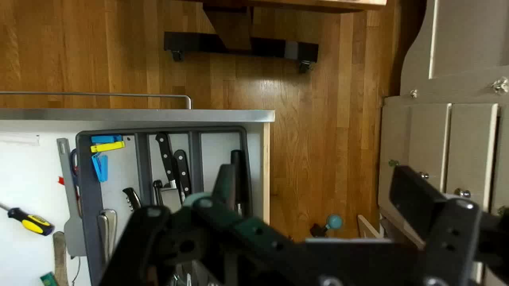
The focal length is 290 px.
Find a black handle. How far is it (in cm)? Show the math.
Pixel: (184, 176)
Edges: (178, 149), (188, 195)
Apparent size = sqrt((188 - 178)**2 + (195 - 149)**2) = 47 px
True size ~ 9.8 cm
Distance = focal length * true size / apparent size = 290 * 9.8 / 47 = 60.5 cm
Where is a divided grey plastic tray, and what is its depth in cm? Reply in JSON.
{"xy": [90, 193], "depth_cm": 60.0}
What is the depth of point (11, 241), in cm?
64.9
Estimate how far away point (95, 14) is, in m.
1.243
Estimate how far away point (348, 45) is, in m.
1.281
